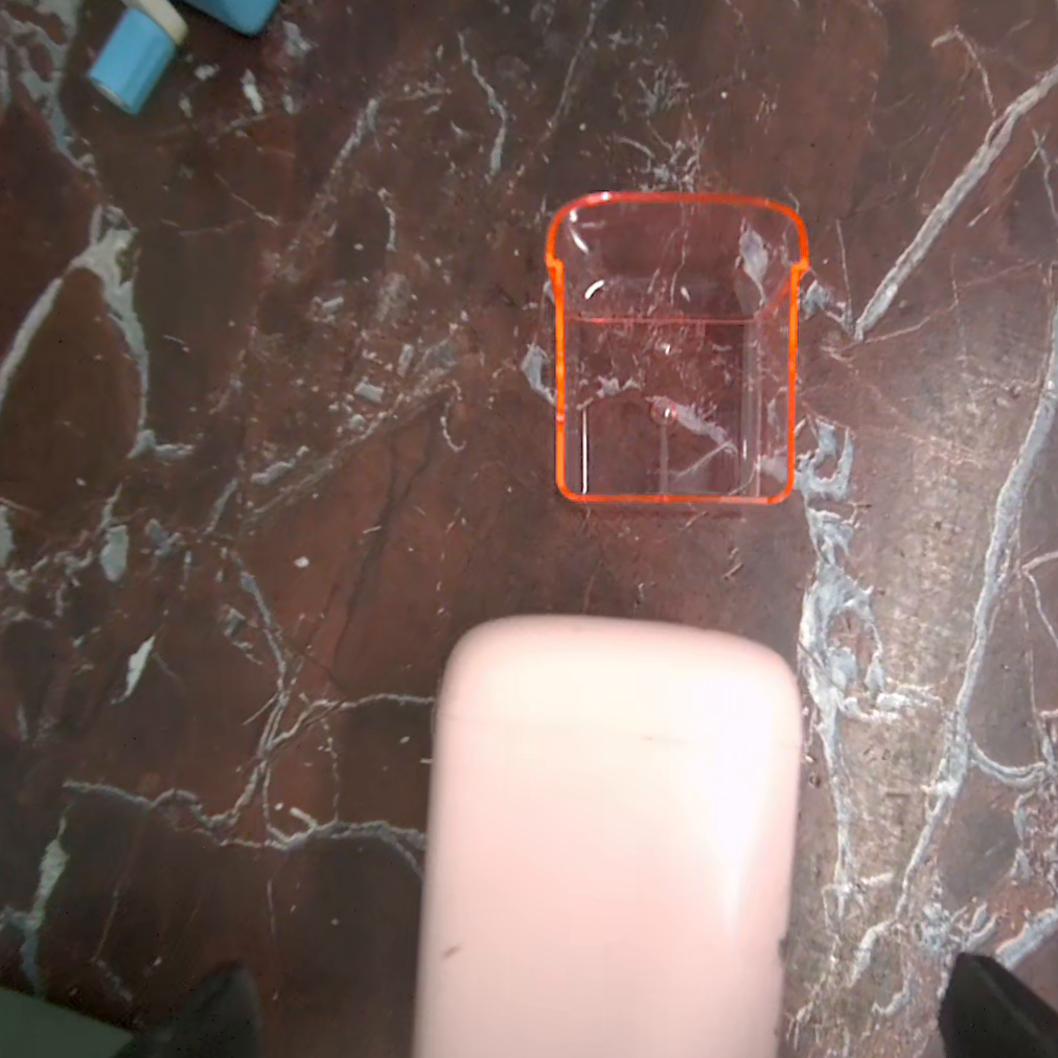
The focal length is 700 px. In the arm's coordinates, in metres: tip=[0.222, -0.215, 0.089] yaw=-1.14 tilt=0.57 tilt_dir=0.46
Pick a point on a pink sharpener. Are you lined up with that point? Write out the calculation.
Pink sharpener: at (620, 737)
Where the gripper would land: (603, 984)
Gap right in the image ≈ 0.002 m
Gap up in the image ≈ 0.031 m
Image right, in the arm's axes = (cos(yaw), sin(yaw)) = (cos(-1.14), sin(-1.14)) = (0.418, -0.909)
Image up, in the arm's axes = (-sin(yaw), cos(yaw)) = (0.909, 0.418)
Move = gap right × image right + gap up × image up = 0.002 × (0.418, -0.909) + 0.031 × (0.909, 0.418) = (0.029, 0.011) m
New position = tip + move = (0.222, -0.215) + (0.029, 0.011) = (0.251, -0.204) m
Distance to move = √(0.029² + 0.011²) = 0.031 m
Lined up (within 0.02 m)? 0.031 ≥ 0.02, so no
